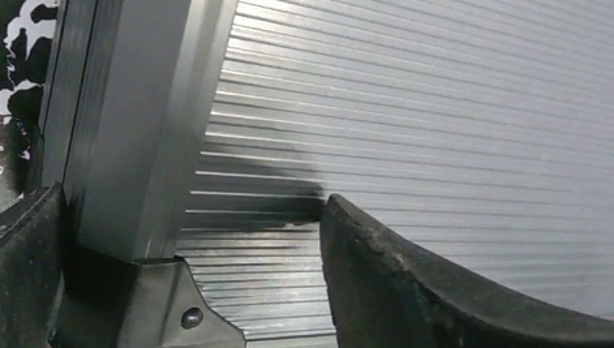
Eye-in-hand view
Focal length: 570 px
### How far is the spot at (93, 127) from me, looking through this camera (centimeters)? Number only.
12.3

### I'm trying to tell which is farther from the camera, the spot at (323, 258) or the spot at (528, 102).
spot at (528, 102)

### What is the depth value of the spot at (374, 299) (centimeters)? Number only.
10.2

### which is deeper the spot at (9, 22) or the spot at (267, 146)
spot at (9, 22)

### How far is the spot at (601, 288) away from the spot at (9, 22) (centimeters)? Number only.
24.0

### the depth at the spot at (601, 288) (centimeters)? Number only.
24.1

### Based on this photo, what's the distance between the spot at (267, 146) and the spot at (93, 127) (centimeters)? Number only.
4.1

